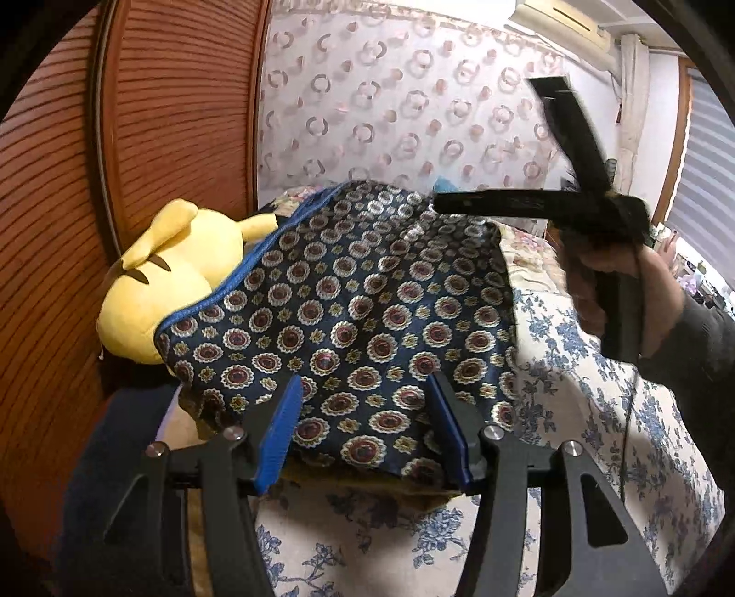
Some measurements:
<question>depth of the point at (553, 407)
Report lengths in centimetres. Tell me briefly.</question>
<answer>The distance between the lens and the point at (553, 407) is 20.3 cm.</answer>
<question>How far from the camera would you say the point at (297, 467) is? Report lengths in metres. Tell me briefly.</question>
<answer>Seen from the camera, the point at (297, 467) lies at a depth of 0.111 m.</answer>
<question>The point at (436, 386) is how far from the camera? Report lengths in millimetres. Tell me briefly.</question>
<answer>The point at (436, 386) is at a depth of 103 mm.</answer>
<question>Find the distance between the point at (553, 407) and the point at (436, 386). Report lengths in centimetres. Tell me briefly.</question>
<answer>Between the point at (553, 407) and the point at (436, 386), the distance is 18.5 cm.</answer>
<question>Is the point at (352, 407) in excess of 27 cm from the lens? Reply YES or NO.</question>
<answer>NO.</answer>
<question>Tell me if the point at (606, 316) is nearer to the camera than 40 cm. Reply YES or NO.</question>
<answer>YES.</answer>
